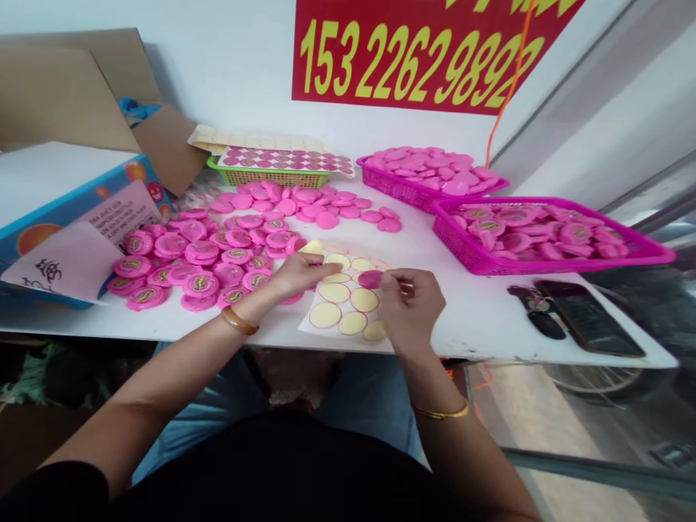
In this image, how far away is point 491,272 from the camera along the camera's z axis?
1.701 ft

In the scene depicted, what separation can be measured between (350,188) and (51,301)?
76.2cm

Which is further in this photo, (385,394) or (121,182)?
(385,394)

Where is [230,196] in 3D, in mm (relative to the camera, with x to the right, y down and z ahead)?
(-305, -223, 583)

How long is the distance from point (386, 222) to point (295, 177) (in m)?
0.296

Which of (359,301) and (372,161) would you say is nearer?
(359,301)

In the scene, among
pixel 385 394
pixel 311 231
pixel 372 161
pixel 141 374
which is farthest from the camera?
pixel 372 161

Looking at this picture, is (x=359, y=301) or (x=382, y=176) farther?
(x=382, y=176)

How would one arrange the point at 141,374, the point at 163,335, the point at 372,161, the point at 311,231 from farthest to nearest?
the point at 372,161 > the point at 311,231 > the point at 163,335 > the point at 141,374

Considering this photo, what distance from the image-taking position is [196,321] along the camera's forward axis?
12.98 inches

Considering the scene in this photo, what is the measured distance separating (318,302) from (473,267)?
1.206 ft

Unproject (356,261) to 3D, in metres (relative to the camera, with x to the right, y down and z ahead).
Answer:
(0.011, 0.001, 0.385)

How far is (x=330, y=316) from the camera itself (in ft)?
0.951

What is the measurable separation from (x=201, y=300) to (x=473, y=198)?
646mm

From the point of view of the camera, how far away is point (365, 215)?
62.9 cm

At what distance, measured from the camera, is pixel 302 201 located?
585mm

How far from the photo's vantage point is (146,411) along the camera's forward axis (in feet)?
0.655

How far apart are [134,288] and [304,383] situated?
2.786ft

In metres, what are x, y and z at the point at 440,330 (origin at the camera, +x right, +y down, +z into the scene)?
(0.140, 0.146, 0.418)

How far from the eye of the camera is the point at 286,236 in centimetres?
47.6

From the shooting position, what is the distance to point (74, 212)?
252 millimetres

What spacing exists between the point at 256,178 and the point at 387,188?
1.233ft

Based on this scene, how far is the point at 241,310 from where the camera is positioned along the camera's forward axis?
0.278 m
